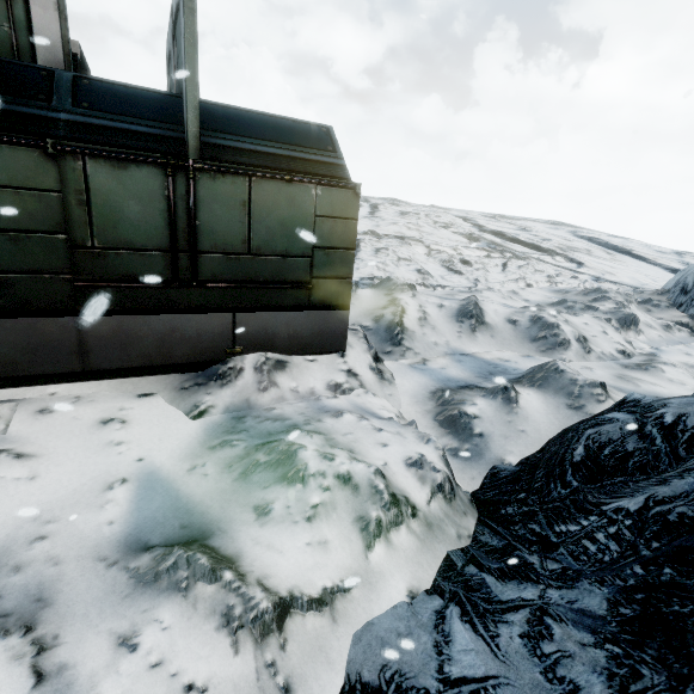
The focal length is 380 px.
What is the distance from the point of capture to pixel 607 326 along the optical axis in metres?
9.79

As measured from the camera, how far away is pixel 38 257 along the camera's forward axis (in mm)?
4096

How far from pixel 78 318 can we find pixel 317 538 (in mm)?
3743

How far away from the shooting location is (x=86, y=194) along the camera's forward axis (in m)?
4.10

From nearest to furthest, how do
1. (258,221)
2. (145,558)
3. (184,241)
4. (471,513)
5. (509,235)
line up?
(145,558) < (471,513) < (184,241) < (258,221) < (509,235)

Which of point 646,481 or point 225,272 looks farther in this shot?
point 225,272

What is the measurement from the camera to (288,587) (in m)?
2.55

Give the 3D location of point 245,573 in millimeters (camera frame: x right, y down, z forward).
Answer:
(-675, 1501, 2547)

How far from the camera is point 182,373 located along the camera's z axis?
17.0 ft

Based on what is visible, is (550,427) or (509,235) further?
(509,235)

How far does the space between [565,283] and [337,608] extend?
1654 centimetres

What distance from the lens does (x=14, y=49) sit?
15.9 ft

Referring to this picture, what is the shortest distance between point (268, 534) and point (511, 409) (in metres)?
3.79

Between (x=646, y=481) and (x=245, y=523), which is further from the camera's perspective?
(x=646, y=481)

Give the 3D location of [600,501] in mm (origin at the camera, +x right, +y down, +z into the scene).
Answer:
(2249, 1366, 3456)

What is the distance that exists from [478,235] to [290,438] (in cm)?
2280

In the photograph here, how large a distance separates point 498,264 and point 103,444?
57.2ft

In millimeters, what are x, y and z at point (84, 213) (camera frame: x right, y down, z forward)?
(-2901, -1480, 4149)

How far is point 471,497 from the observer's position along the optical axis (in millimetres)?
4124

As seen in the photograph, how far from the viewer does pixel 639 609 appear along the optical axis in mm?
2520

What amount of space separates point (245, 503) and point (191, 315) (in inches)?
107

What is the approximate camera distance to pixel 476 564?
3.23 m

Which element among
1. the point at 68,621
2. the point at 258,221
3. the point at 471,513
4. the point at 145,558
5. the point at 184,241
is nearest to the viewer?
the point at 68,621
